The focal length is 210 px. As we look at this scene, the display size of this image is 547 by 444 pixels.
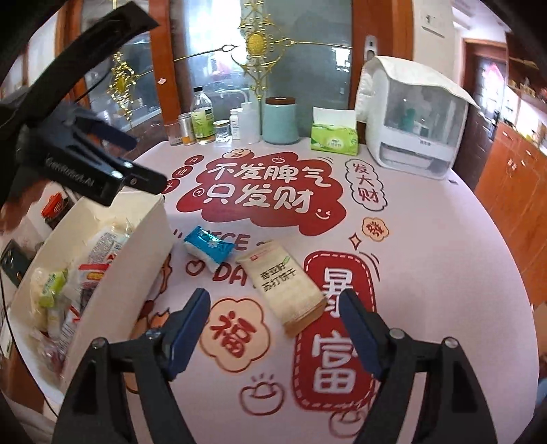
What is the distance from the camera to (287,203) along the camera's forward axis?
1.211 ft

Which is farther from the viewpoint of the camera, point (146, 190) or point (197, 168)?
point (197, 168)

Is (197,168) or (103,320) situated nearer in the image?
(103,320)

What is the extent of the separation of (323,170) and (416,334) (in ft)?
1.252

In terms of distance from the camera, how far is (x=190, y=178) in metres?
0.455

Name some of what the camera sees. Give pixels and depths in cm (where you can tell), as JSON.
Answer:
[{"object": "beige cracker packet", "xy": [282, 290], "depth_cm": 23.5}, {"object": "green tissue box", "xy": [333, 132], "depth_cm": 49.1}, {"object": "white covered appliance", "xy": [414, 116], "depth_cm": 35.9}, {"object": "teal canister", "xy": [280, 120], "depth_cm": 51.5}, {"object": "mixed wrapped snacks", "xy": [74, 273]}, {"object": "pink tablecloth", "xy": [444, 256], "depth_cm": 26.7}]

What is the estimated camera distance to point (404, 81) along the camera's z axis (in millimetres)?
283

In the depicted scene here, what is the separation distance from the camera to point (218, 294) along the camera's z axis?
24.7cm

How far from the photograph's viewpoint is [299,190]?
399 mm

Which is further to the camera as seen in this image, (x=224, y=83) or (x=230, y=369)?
(x=224, y=83)

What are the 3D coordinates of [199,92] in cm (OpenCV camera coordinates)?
(-23.2, -44.3, 51.0)

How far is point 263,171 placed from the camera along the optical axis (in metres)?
0.455

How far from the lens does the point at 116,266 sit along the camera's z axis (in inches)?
6.87

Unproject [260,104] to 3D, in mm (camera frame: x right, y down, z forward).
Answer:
(-46, -426, 587)

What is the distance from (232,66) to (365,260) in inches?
26.67

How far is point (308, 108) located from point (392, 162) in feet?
1.054

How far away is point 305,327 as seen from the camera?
214 millimetres

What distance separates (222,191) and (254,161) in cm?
14.6
